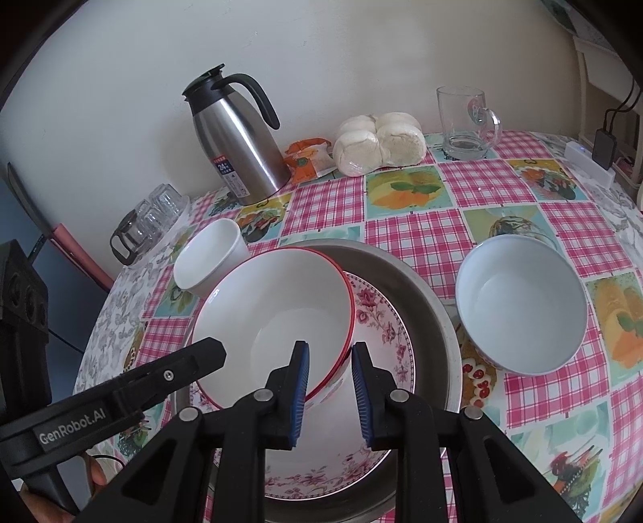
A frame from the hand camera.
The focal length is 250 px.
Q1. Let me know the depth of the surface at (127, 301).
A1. 44.1 centimetres.

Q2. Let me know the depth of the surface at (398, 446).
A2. 6.5 centimetres.

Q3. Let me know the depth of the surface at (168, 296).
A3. 37.4 centimetres.

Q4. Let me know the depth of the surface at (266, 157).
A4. 39.9 centimetres.

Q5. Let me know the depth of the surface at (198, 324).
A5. 15.5 centimetres.

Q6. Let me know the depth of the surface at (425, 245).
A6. 25.2 centimetres.

